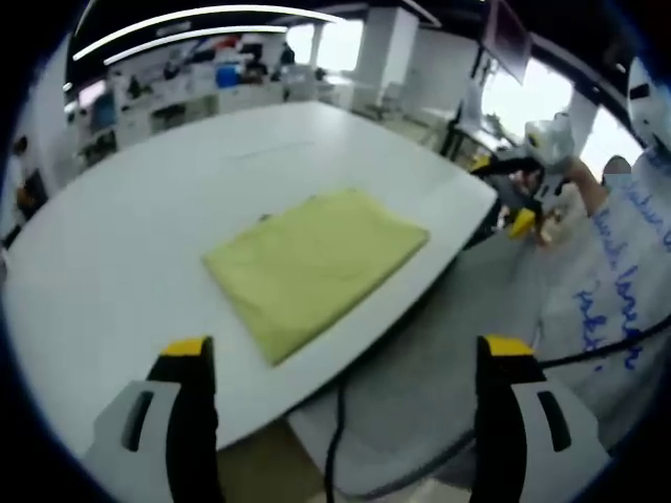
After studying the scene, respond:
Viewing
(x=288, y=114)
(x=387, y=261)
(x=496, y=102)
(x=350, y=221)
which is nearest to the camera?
(x=387, y=261)

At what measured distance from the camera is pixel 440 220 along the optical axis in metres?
0.490

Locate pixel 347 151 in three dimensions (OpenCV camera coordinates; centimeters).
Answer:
(1.2, -30.4, 67.3)

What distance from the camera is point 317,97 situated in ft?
7.042

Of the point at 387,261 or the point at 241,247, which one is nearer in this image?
the point at 241,247

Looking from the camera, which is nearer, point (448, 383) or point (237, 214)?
point (448, 383)

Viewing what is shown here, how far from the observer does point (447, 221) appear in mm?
492

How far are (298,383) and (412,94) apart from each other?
5119mm

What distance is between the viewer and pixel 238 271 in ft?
0.998

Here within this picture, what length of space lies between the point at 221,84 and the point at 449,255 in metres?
2.682

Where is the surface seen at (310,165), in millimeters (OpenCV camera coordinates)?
(-89, -218, 571)

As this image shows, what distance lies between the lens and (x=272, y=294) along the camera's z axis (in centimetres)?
29.3

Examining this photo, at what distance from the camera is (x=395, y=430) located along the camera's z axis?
0.192 meters

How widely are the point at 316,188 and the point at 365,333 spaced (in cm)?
34.2

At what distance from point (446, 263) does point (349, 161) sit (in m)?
0.399

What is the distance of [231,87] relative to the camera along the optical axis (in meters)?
1.720

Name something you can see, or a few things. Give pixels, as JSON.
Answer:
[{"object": "white table", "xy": [136, 231]}]

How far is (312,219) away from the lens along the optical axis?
16.39 inches
